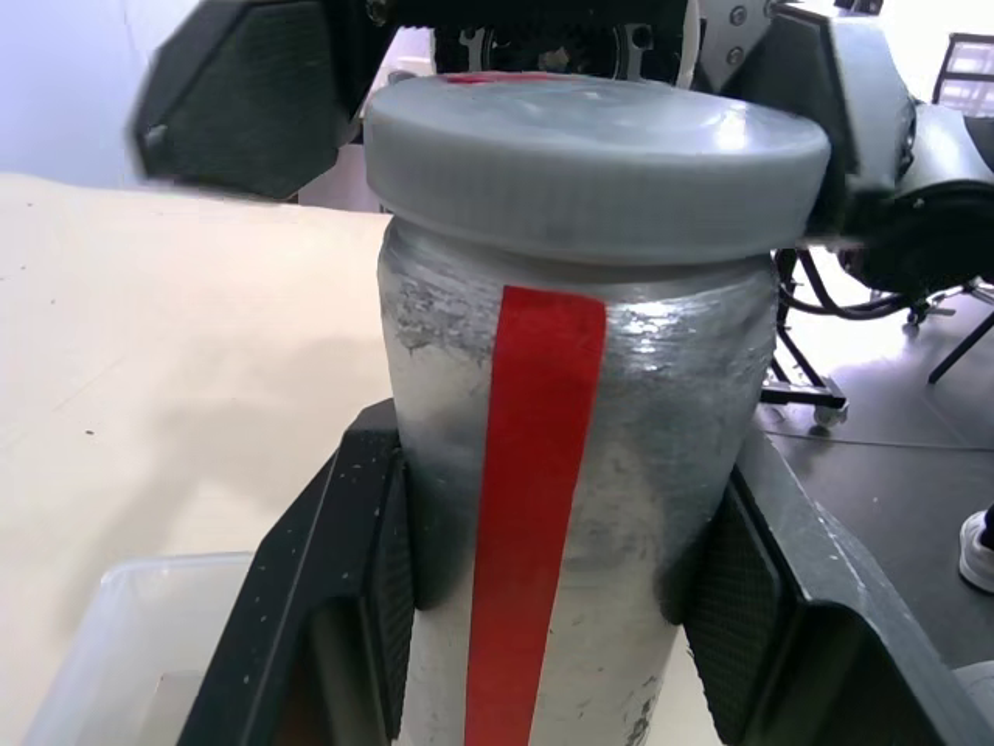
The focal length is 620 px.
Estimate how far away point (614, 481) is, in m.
0.061
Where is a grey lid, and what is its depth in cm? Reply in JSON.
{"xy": [539, 177], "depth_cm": 5.2}
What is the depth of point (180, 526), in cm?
26.6
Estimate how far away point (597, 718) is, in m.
0.082
